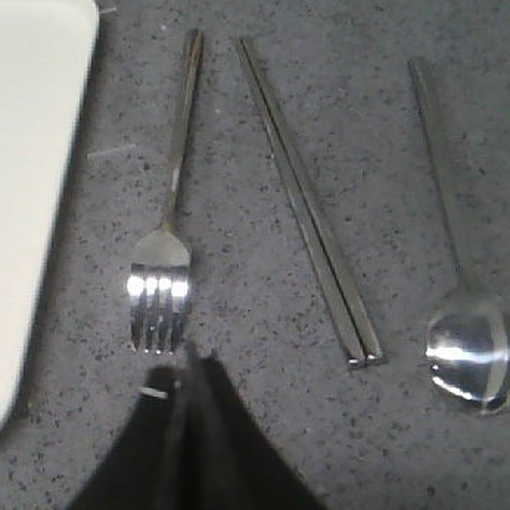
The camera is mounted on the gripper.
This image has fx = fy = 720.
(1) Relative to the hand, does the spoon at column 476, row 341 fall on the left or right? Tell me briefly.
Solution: Right, that's it.
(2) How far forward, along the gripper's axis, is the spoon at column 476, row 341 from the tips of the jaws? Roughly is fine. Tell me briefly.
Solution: Around 0.15 m to go.
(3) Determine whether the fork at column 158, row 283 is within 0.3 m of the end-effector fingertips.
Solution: yep
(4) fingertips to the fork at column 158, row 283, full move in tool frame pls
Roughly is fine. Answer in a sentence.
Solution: Measured from the fingertips in the end effector's frame, the fork at column 158, row 283 lies 0.01 m left, 0.06 m down and 0.17 m forward.
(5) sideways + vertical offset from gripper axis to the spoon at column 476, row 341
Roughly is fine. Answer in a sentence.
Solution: The gripper should go 0.11 m right and 0.07 m down.
